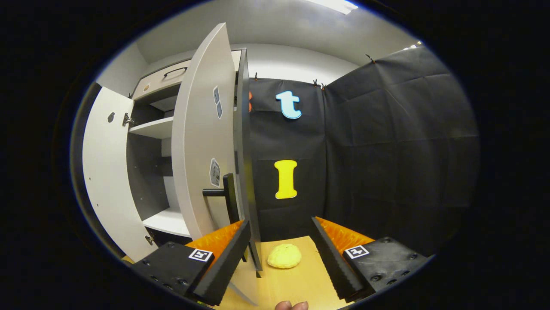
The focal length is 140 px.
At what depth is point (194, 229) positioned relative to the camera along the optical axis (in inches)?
3.93

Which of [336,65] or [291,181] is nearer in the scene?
[291,181]

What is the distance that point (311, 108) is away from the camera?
1084 mm

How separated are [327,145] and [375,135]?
456 mm

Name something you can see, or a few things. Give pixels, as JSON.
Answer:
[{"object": "table", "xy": [300, 280]}]

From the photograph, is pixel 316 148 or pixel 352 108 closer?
pixel 352 108

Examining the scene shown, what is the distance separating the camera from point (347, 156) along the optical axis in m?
0.891

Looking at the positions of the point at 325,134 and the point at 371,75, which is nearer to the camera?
the point at 371,75

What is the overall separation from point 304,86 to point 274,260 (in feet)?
4.794

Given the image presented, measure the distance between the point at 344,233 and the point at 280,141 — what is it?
946mm

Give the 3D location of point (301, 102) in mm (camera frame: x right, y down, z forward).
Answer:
(219, -534, 1067)

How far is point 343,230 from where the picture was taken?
9.8 centimetres

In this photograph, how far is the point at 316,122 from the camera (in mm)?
1085

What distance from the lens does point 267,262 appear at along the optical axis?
525 millimetres

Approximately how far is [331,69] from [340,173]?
138.1 cm

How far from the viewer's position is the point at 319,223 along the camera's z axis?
0.402ft

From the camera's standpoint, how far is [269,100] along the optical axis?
3.295ft

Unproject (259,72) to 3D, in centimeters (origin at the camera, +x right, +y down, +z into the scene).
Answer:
(-14.9, -89.0, 103.9)
